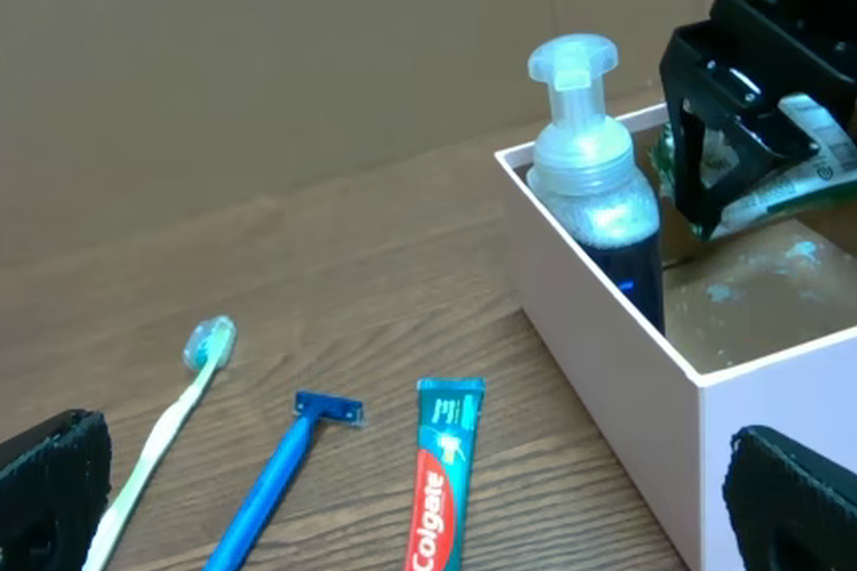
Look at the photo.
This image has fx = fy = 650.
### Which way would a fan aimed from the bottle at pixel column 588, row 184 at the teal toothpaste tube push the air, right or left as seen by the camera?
left

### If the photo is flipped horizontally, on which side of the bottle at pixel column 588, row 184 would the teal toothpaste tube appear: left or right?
right

